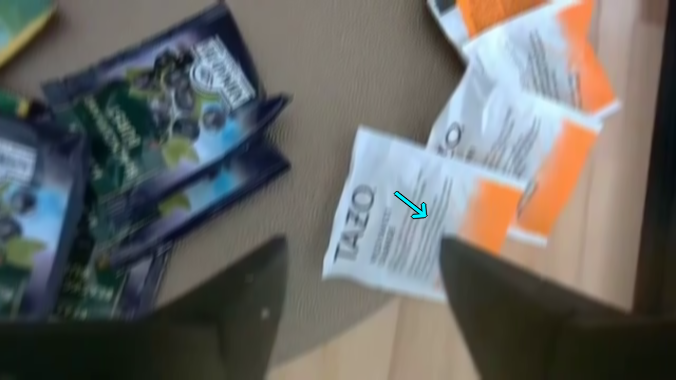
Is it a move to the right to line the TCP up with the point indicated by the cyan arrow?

yes

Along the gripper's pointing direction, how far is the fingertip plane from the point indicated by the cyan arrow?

~36 millimetres

